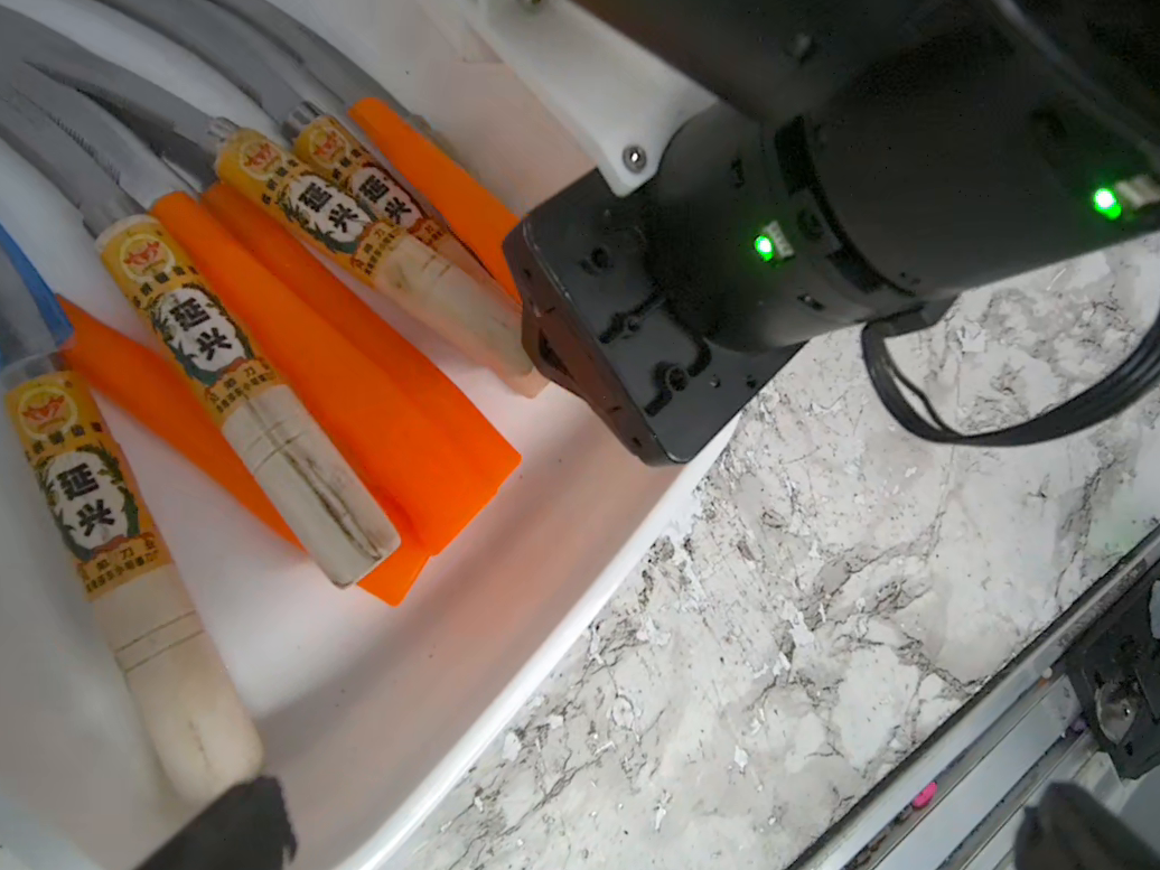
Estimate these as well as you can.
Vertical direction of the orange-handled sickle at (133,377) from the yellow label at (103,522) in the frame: up
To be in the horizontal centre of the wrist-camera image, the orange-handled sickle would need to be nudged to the right.
